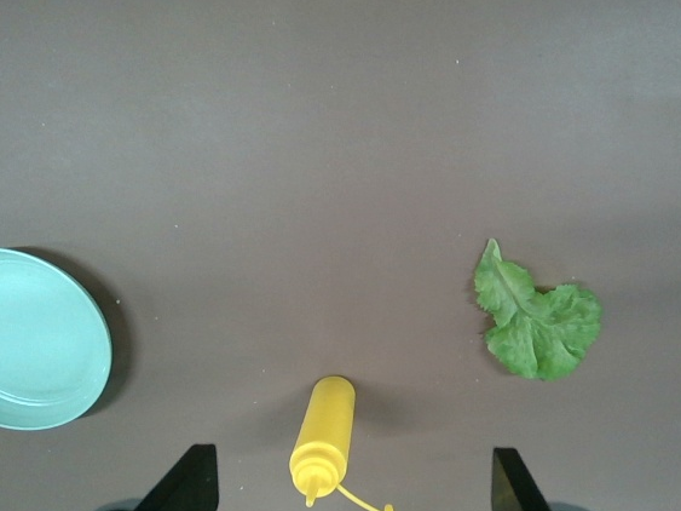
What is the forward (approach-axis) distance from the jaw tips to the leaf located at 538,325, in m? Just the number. 0.325
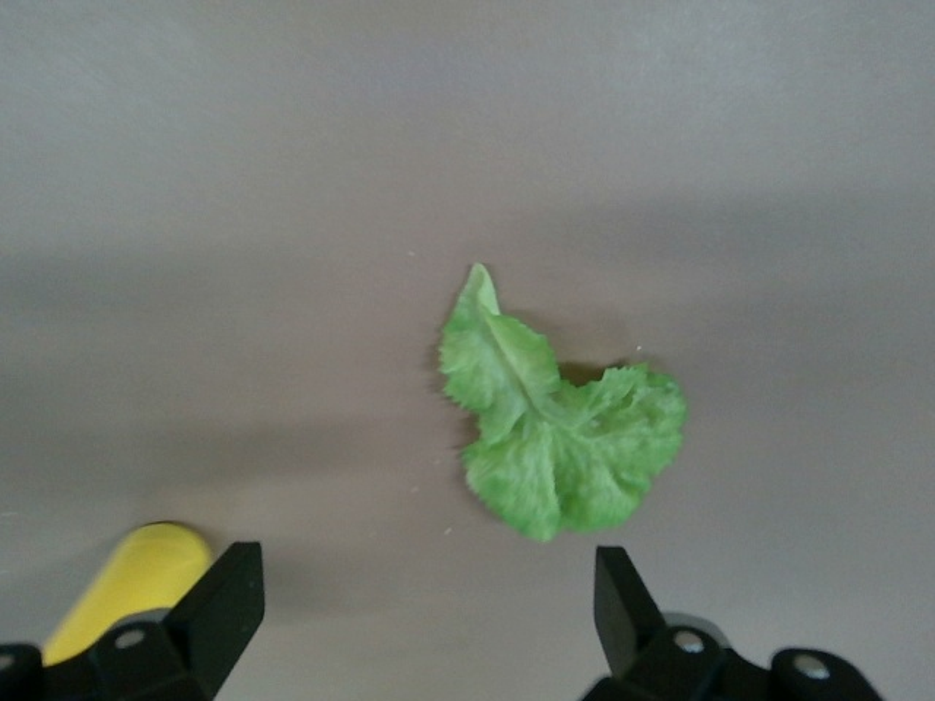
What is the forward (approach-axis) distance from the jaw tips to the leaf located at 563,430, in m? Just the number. 0.136
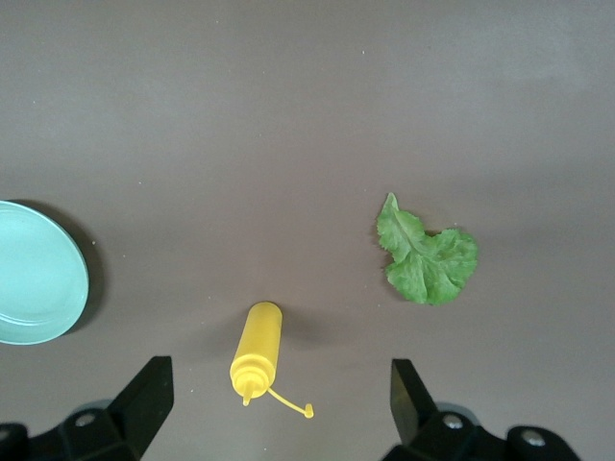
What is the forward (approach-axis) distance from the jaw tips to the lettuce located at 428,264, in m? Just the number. 0.325
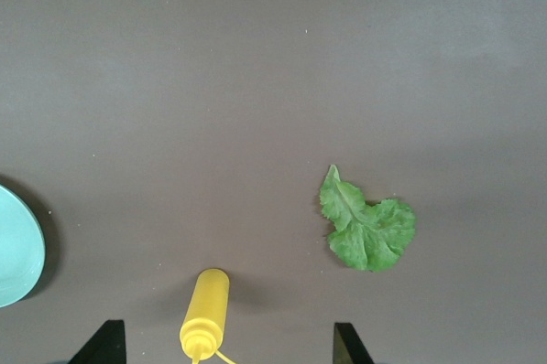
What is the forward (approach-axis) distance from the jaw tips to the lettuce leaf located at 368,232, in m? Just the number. 0.325
